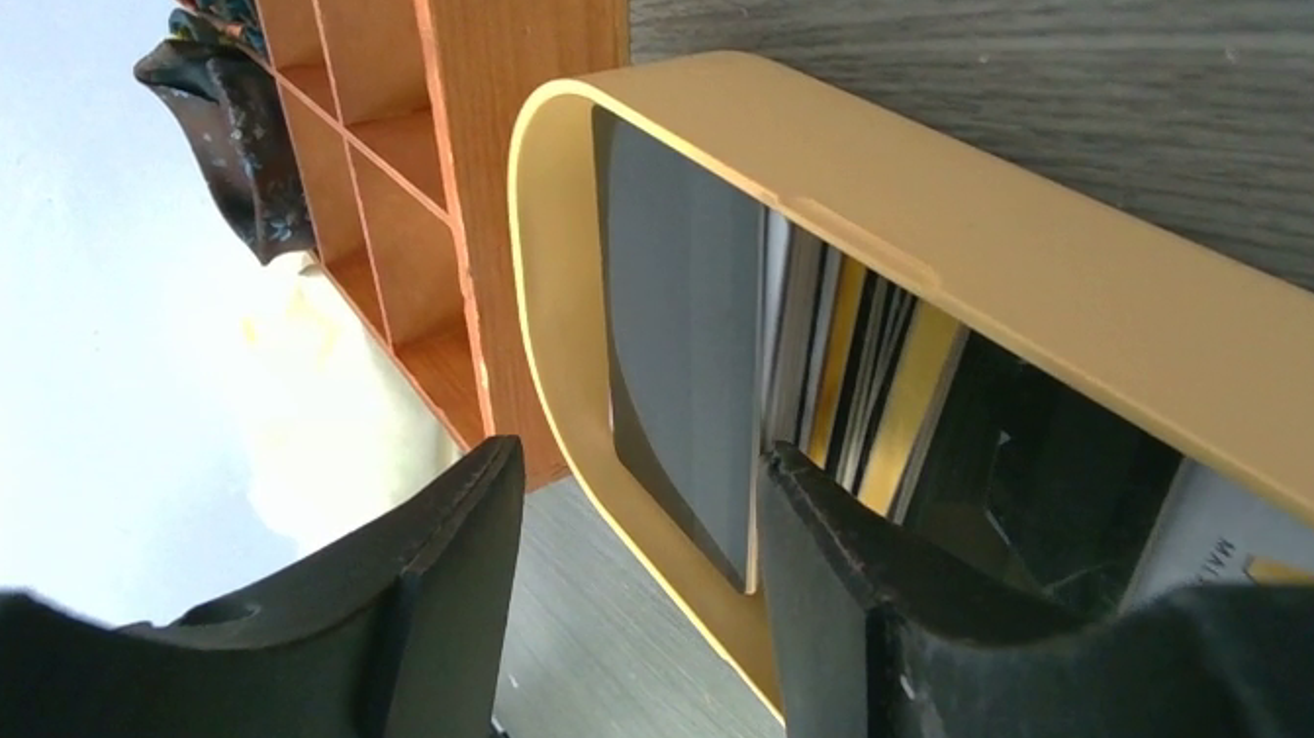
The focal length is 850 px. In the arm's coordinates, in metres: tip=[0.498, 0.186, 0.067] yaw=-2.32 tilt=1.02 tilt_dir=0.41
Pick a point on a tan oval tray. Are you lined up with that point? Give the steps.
Tan oval tray: at (1305, 398)
Spot straight below the gripper: (719, 420)
Offset right in the picture ≈ 0.080 m
Offset up in the picture ≈ 0.046 m
Picture right, in the arm's axes = (cos(yaw), sin(yaw)) = (cos(-2.32), sin(-2.32)) = (-0.681, -0.732)
Picture up, in the arm's axes = (-sin(yaw), cos(yaw)) = (0.732, -0.681)
Move = offset right × picture right + offset up × picture up = 0.080 × (-0.681, -0.732) + 0.046 × (0.732, -0.681) = (-0.021, -0.090) m
Target = tip + move = (0.498, 0.186) + (-0.021, -0.090) = (0.477, 0.096) m
Distance to move = √((-0.021)² + (-0.090)²) = 0.092 m
Lined up (within 0.02 m)? 0.092 ≥ 0.02, so no
